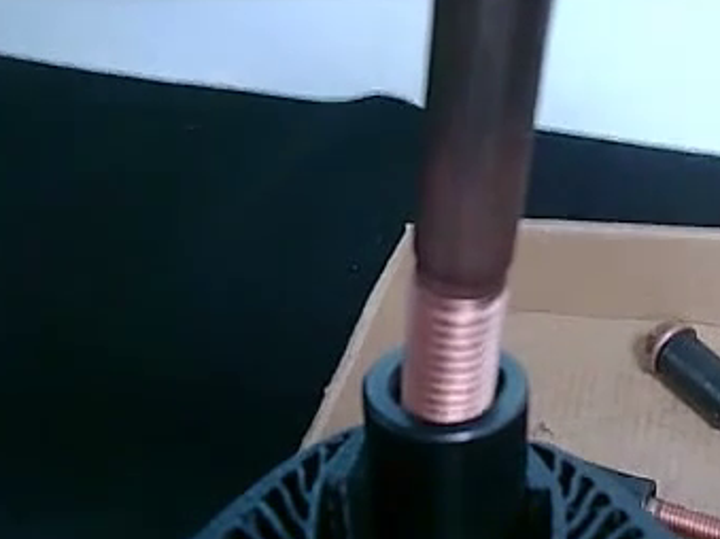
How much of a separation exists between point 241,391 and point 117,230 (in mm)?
135

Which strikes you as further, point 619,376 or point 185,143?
point 185,143

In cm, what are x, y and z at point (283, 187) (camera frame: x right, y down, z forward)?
(-3.7, -3.9, 47.5)

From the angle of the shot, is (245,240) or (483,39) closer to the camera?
(483,39)

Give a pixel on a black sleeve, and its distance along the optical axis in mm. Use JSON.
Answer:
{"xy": [440, 520], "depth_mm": 112}

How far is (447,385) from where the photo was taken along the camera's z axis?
0.10m

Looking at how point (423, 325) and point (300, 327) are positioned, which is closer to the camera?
point (423, 325)

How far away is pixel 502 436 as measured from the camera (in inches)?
4.25

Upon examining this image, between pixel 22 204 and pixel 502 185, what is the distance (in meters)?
0.45

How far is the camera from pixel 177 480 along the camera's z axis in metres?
0.34

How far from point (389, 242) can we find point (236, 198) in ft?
0.29

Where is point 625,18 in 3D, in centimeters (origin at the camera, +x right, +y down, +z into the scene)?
(11.6, -11.1, 41.7)

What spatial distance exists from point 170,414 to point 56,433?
0.137ft

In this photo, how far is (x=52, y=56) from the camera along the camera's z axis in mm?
607

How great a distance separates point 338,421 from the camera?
0.30 metres

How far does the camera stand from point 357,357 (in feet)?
1.03

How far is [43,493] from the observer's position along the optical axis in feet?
1.14

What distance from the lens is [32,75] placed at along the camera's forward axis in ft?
2.06
